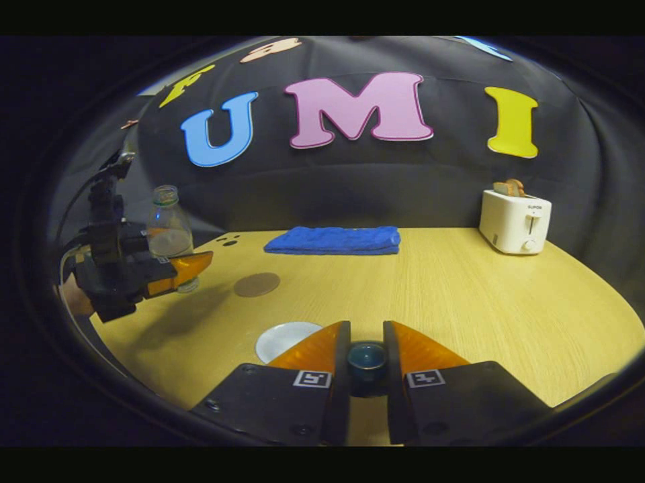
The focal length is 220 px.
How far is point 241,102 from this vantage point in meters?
0.529

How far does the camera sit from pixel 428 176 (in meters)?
0.543

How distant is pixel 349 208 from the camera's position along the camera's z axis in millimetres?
655

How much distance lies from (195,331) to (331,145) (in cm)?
59.9

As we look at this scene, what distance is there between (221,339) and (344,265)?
0.315 m

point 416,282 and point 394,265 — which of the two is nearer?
point 416,282

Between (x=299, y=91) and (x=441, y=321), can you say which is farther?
(x=299, y=91)

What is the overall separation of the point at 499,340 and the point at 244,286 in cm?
47.8

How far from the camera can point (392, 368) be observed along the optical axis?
0.076 meters

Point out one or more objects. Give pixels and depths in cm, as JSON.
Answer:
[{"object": "lid", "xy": [367, 357], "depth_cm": 9.7}, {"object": "coaster", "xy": [256, 284], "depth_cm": 44.2}, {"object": "worktop", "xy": [471, 294], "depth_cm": 29.1}]

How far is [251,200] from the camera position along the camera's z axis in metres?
0.709

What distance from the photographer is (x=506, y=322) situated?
0.203m

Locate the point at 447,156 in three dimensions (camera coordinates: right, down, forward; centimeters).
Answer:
(34.1, -28.3, 49.3)

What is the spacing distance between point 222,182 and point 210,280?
0.403m

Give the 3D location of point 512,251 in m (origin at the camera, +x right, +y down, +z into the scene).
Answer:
(0.458, 0.024, 0.371)

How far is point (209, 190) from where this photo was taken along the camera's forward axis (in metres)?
0.721

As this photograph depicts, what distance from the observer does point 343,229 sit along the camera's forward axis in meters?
0.657
